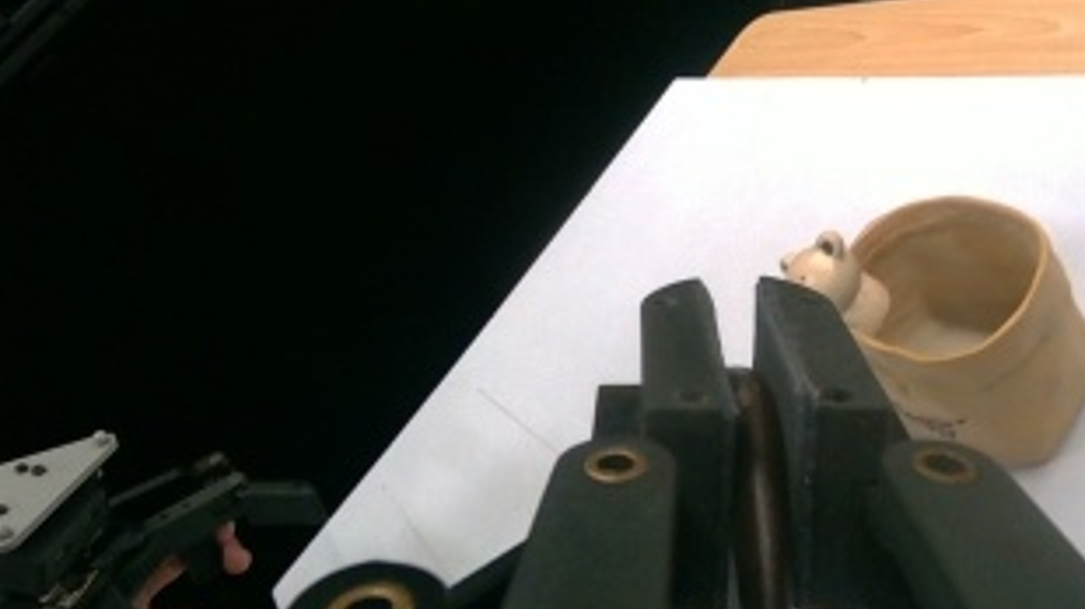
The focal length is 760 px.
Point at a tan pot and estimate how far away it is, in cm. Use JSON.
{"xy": [978, 246], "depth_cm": 28.2}
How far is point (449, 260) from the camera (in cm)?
121.0
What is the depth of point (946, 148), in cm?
40.1
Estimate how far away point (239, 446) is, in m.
1.075
